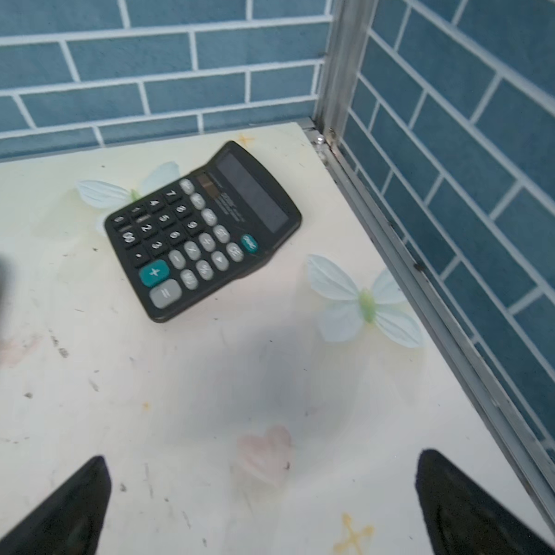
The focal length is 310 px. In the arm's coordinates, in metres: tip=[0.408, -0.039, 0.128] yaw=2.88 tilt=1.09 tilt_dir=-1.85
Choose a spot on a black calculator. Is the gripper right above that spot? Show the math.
Black calculator: pixel (203, 230)
Where the gripper would land: (250, 499)
Offset right in the image ≈ -0.042 m
Offset up in the image ≈ 0.185 m
Image right, in the arm's axes = (cos(yaw), sin(yaw)) = (cos(2.88), sin(2.88)) = (-0.966, 0.259)
Image up, in the arm's axes = (-sin(yaw), cos(yaw)) = (-0.259, -0.966)
Move = offset right · image right + offset up · image up = -0.042 · (-0.966, 0.259) + 0.185 · (-0.259, -0.966) = (-0.007, -0.190) m
Goal = tip + move = (0.408, -0.039) + (-0.007, -0.190) = (0.401, -0.229) m
Length of the move = √((-0.007)² + (-0.190)²) = 0.190 m
Lined up (within 0.02 m)? 0.190 ≥ 0.02, so no
